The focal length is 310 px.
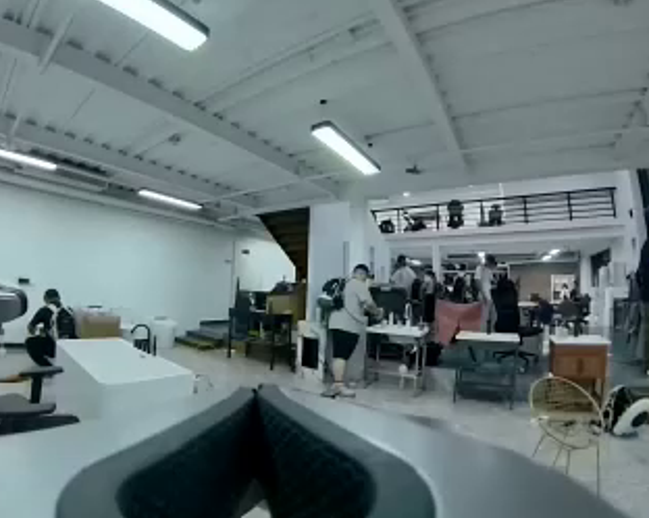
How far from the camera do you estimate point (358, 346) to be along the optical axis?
4188 millimetres

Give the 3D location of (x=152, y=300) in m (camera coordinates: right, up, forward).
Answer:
(-2.979, -0.782, 4.943)

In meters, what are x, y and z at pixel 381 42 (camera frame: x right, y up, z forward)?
(0.422, 1.396, 1.789)

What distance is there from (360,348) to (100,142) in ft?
13.813

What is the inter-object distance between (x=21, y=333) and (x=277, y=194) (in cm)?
444.6

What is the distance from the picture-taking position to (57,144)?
8.305 ft

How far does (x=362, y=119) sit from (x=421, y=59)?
1.118 meters

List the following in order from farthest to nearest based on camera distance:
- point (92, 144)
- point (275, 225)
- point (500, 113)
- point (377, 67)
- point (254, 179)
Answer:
point (275, 225), point (254, 179), point (92, 144), point (500, 113), point (377, 67)

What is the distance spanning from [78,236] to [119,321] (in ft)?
4.917

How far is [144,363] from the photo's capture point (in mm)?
2294

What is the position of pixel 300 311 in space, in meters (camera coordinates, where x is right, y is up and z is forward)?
(-0.361, -0.817, 4.870)

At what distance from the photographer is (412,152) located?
11.463ft

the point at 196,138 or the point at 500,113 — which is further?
the point at 196,138

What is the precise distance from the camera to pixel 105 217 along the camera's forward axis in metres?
4.207

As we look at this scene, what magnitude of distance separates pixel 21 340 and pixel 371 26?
5432 mm

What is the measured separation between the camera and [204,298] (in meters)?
5.554

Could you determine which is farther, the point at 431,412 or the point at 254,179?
the point at 254,179

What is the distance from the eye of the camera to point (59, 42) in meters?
1.152

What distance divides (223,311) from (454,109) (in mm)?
5101

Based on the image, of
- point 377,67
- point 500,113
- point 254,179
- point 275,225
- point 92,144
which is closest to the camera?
point 377,67

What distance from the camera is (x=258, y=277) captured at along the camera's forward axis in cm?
570.1

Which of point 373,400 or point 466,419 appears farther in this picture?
point 373,400

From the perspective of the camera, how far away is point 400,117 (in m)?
2.756
